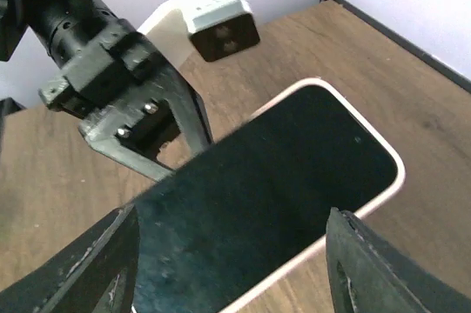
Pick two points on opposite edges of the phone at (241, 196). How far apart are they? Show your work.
Real size ≈ 7.0 cm
Edge pixels: (208, 150), (293, 268)
Apparent size = √((293 - 208)² + (268 - 150)²) = 145 px
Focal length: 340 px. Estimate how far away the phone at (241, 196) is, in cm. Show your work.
Depth = focal length × real size / apparent size = 340 × 7.0 / 145 = 16.4 cm
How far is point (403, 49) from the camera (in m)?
0.590
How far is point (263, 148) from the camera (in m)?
0.177
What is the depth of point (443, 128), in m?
0.460
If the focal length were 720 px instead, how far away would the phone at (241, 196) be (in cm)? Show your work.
Depth = focal length × real size / apparent size = 720 × 7.0 / 145 = 34.8 cm
